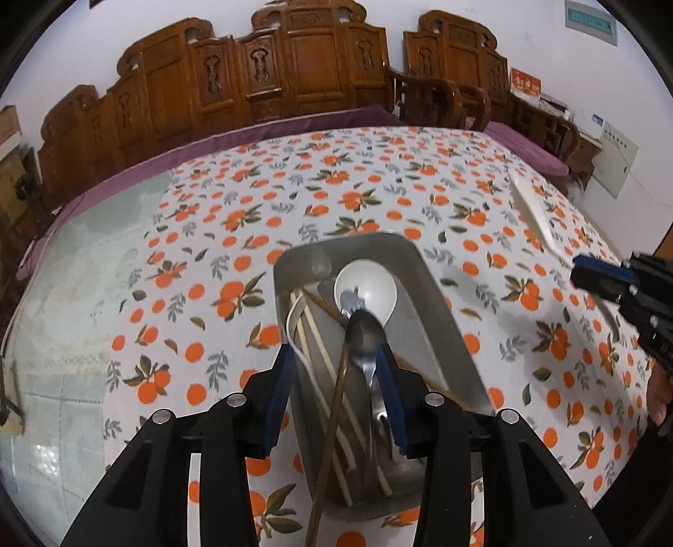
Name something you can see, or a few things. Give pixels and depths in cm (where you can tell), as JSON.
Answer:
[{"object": "bare glass tabletop", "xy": [72, 295]}, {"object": "metal spoon", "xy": [365, 337], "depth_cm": 17.0}, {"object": "white spoon", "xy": [366, 290]}, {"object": "steel tray", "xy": [438, 295], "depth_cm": 18.8}]

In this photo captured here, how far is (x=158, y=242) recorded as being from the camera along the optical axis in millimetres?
317

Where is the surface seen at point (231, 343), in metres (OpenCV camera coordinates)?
(-0.096, 0.053, 0.221)

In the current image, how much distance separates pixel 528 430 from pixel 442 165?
480 mm

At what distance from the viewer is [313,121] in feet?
2.94

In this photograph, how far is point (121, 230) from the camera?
0.35 m

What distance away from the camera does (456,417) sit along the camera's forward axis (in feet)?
0.22

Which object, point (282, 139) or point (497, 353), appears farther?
point (282, 139)

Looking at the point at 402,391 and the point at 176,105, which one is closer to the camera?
the point at 402,391

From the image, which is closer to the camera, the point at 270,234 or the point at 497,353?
the point at 497,353

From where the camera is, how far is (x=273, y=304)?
24.7 centimetres

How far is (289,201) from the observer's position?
352 millimetres

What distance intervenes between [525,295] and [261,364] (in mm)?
290

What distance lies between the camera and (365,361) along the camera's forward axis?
0.589ft

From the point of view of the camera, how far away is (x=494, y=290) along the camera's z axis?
0.25 meters

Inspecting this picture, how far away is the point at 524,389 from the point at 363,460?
15.9 centimetres

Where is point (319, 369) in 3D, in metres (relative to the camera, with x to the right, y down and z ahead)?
(-0.013, 0.068, 0.204)

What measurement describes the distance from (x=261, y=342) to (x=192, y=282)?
122 millimetres
